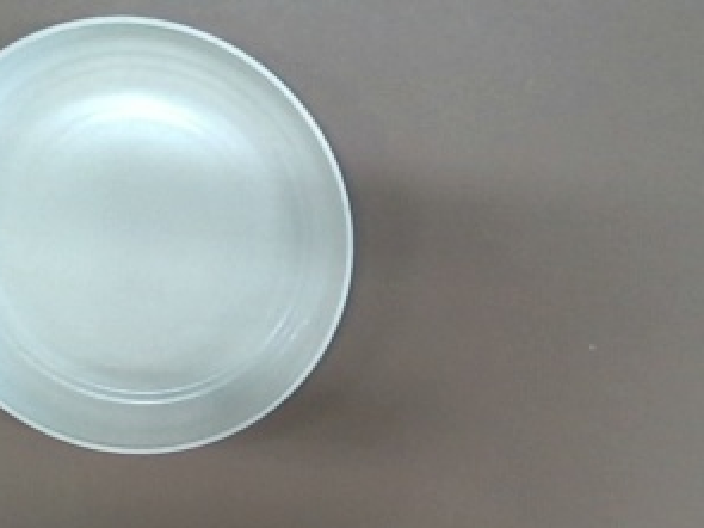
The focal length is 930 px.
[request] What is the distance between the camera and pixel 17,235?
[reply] Pixel 17,235 has a depth from the camera of 42.4cm.
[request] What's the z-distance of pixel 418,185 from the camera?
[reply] Pixel 418,185 sits 43.9cm from the camera.
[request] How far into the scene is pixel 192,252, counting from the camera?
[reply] The estimated depth of pixel 192,252 from the camera is 43.2cm.
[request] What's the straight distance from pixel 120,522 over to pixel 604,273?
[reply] Measured in 3D, the distance from pixel 120,522 to pixel 604,273 is 27.4cm.
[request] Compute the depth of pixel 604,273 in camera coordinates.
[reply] Pixel 604,273 appears at a camera distance of 45.6cm.
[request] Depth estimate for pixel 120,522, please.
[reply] The camera sees pixel 120,522 at a depth of 46.5cm.
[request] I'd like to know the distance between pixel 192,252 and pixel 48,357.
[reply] A string stretched from pixel 192,252 to pixel 48,357 would measure 8.7cm.
